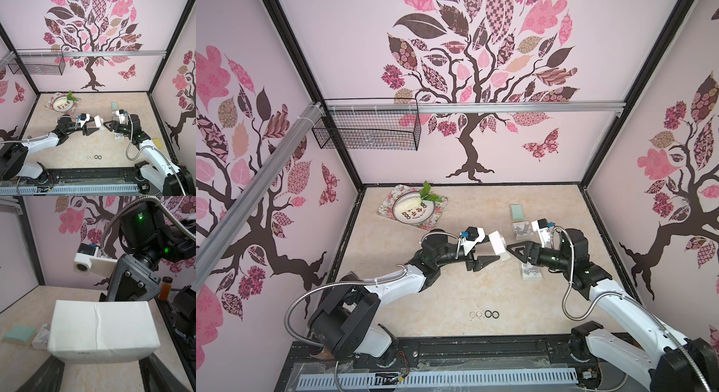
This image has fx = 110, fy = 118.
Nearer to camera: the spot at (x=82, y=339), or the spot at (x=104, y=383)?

the spot at (x=82, y=339)

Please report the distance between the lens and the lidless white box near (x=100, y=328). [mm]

70mm

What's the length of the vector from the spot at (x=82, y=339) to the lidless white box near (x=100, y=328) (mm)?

13mm

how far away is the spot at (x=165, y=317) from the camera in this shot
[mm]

463mm

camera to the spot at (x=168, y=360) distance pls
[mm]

323mm

